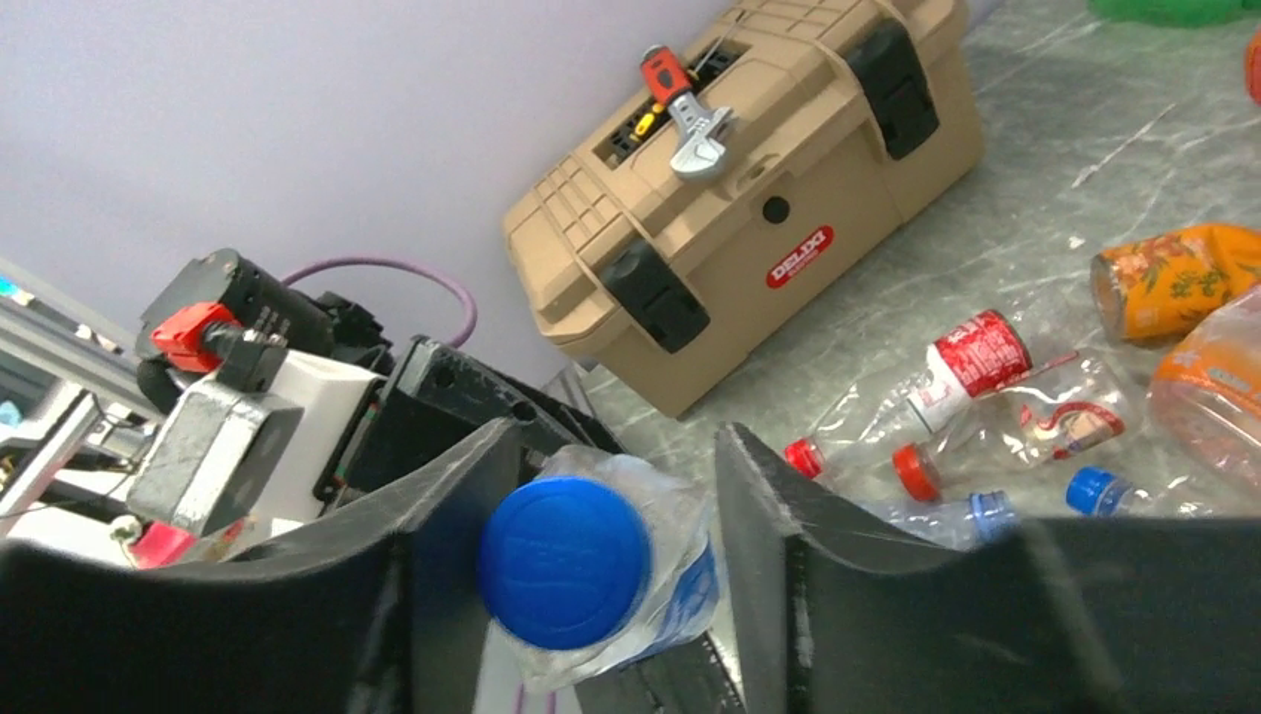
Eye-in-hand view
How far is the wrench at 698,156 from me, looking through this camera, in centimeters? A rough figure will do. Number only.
49
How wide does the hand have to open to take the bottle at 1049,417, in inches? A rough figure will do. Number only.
2
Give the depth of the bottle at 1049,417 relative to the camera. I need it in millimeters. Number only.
408
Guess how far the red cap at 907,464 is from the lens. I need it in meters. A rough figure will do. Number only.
0.46
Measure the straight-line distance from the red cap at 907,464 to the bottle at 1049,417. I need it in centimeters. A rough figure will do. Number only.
9
